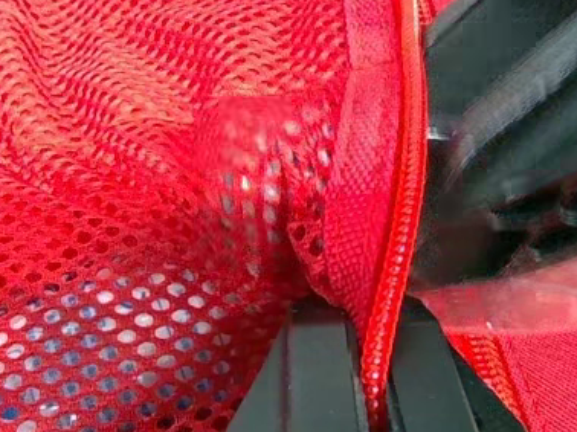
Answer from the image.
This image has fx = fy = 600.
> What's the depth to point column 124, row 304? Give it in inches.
About 4.0 in
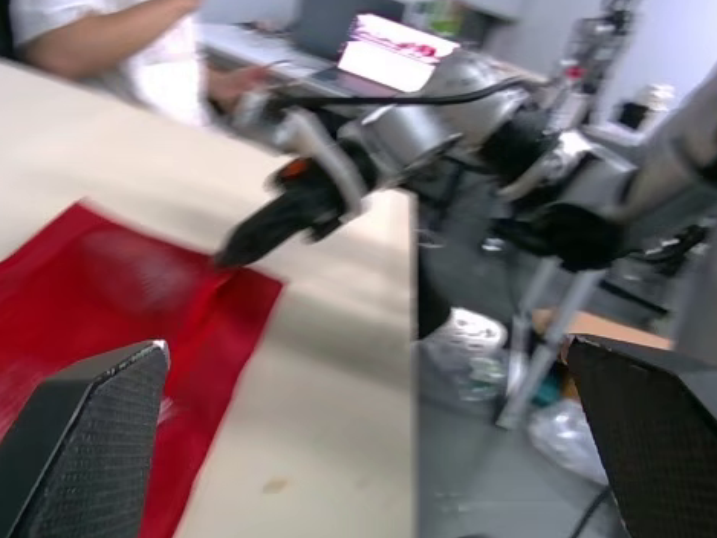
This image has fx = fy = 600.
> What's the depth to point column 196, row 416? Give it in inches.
About 12.2 in
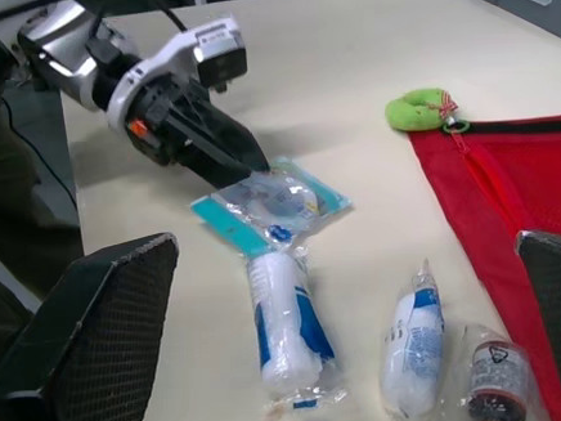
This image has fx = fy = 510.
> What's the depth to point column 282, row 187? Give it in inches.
About 15.4 in
